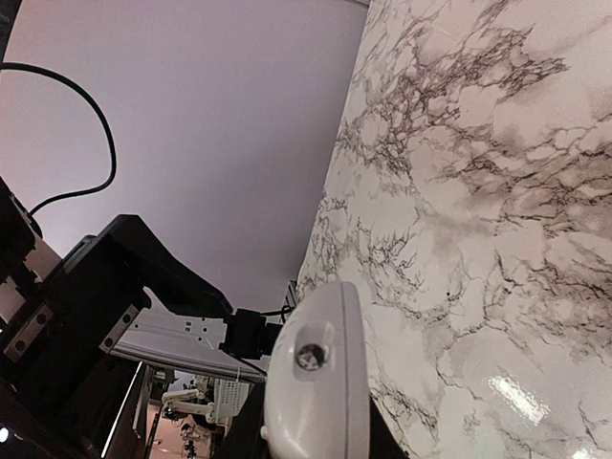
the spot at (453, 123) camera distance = 10.6 in.
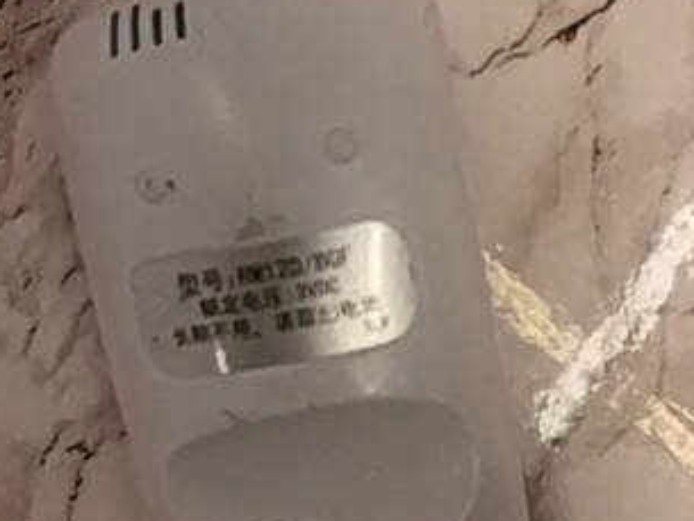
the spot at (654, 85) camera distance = 3.7 in.
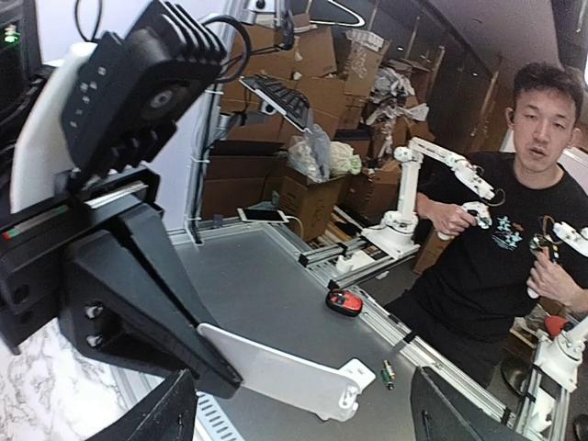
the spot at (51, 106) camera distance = 2.7 in.
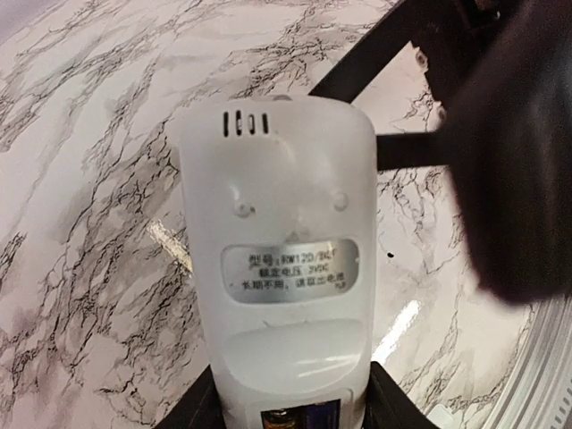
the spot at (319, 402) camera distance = 2.4 in.
